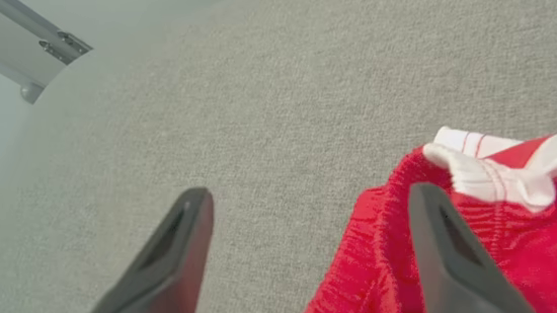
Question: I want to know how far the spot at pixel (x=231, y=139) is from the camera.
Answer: 31.0 cm

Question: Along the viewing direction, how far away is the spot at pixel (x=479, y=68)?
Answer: 22.5 cm

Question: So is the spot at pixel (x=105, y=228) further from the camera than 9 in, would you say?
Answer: yes

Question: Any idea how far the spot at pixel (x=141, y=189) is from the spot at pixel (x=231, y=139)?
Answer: 8.4 cm

